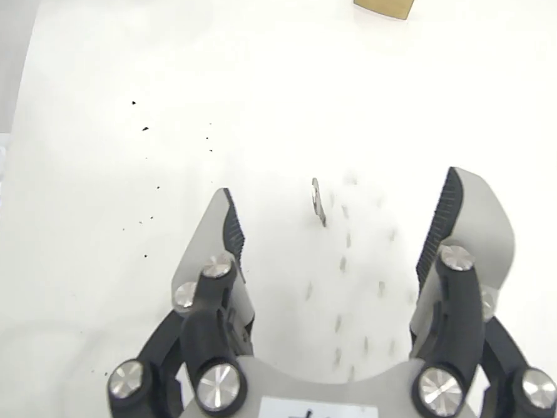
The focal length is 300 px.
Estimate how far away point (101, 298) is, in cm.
15.1
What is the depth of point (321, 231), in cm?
17.0
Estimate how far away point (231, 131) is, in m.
0.188
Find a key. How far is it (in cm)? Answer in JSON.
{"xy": [318, 202], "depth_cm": 17.5}
